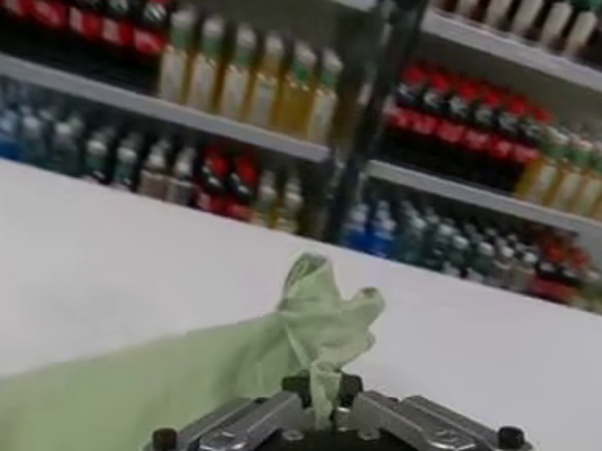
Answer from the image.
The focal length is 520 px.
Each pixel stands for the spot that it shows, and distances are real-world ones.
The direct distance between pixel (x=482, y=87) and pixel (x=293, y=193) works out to 0.57 meters.
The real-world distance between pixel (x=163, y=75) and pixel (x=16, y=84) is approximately 0.49 meters.
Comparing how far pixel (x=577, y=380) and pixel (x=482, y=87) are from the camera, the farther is pixel (x=482, y=87).
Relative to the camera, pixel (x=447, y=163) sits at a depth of 1.39 meters.
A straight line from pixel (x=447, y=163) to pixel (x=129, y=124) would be 0.87 meters long.
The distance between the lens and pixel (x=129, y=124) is 1.45 meters.
